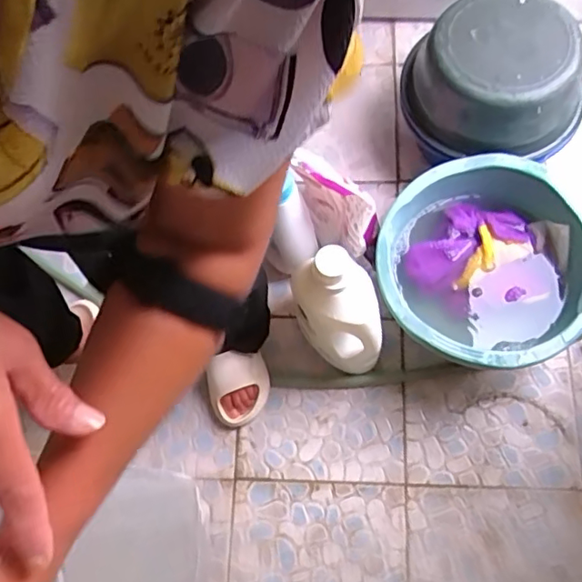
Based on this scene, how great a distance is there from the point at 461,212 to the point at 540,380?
333mm

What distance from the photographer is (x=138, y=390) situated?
0.986 ft

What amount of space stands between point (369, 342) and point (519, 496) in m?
0.388

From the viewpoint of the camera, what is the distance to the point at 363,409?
0.989 m

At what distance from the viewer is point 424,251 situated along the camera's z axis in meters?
1.020

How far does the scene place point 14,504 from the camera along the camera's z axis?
0.254 metres

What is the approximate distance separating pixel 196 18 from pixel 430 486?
2.952 ft

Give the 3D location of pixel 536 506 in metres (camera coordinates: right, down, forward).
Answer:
(0.407, 0.357, 0.911)

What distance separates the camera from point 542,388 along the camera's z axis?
98.3 cm

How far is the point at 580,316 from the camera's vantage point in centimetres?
86.9

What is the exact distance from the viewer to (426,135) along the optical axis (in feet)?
3.570

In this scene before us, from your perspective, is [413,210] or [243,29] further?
[413,210]

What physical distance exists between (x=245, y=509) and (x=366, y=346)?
0.359 meters

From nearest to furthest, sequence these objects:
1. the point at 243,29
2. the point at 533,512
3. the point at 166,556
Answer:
the point at 243,29 < the point at 166,556 < the point at 533,512

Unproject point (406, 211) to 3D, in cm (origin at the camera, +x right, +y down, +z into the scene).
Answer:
(20.9, -14.3, 101.3)

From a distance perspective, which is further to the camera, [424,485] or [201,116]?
[424,485]

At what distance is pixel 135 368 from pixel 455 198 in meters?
0.848

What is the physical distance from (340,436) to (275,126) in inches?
32.29

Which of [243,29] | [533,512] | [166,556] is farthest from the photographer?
[533,512]

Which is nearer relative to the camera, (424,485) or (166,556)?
(166,556)

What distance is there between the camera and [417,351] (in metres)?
0.998

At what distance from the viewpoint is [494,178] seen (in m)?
1.008

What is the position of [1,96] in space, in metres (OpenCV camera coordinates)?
(-0.095, -0.064, 0.188)
